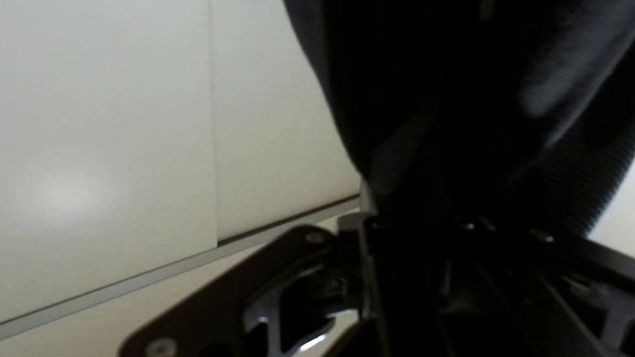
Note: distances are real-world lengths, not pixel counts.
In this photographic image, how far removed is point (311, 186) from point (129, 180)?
0.988 meters

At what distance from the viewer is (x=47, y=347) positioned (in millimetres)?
1809

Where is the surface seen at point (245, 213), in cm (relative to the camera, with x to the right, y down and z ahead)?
(-34.8, 16.9, 229.6)

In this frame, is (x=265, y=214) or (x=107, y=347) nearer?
(x=107, y=347)

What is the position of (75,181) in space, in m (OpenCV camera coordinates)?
(-0.877, 0.010, 1.708)

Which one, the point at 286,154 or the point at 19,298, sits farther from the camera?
the point at 286,154

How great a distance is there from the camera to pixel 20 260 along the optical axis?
65.19 inches

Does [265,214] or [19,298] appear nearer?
[19,298]

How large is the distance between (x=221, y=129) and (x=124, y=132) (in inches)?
16.49

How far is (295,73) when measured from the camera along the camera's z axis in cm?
221.6

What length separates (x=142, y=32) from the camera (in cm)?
171.4

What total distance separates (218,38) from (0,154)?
34.77 inches

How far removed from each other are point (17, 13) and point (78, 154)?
50.0cm

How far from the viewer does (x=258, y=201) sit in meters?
2.322

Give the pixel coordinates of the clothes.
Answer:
[478, 89]

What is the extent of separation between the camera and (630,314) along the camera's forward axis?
0.343 ft

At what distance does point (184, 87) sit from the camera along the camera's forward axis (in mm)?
1881

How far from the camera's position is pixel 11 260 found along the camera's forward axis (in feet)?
5.370
